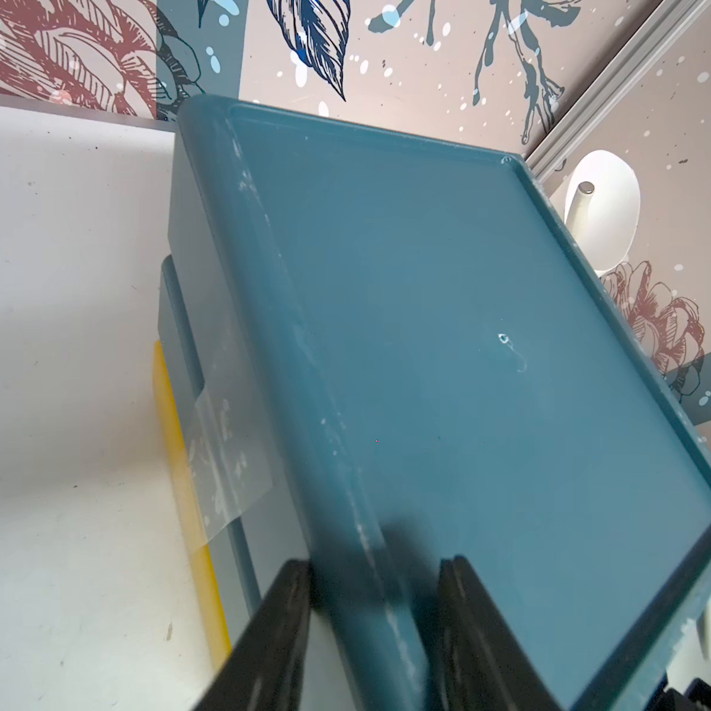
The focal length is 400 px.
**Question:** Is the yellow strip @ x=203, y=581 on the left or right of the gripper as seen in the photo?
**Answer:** Left.

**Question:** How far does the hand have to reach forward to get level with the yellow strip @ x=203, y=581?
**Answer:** Approximately 10.0 cm.

